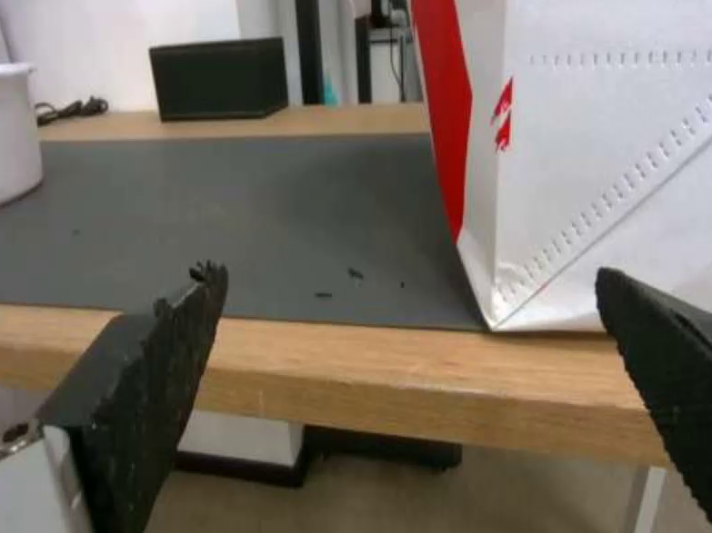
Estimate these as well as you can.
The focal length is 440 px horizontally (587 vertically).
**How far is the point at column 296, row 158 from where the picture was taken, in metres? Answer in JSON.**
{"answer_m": 0.556}

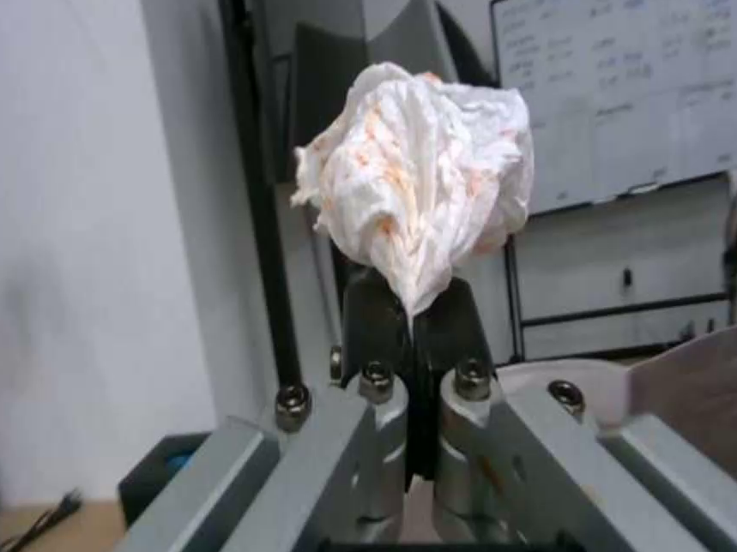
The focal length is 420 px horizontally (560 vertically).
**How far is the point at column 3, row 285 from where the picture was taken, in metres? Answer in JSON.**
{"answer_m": 0.785}

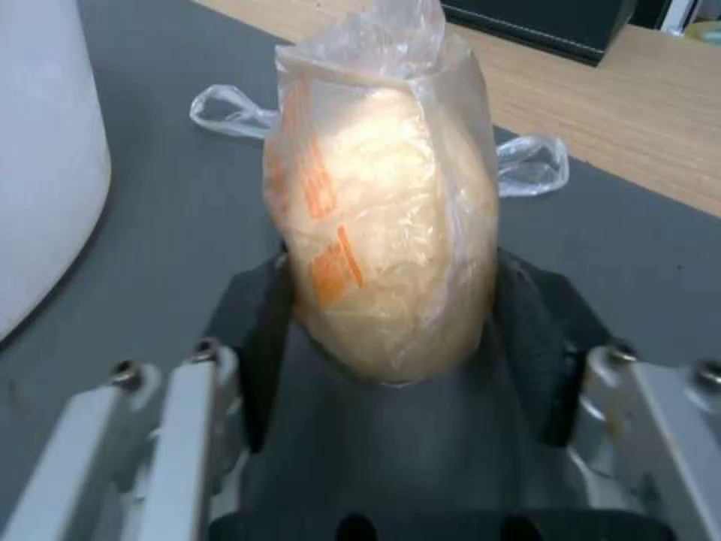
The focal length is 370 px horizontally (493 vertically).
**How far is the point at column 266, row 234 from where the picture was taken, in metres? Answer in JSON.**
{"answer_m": 0.147}

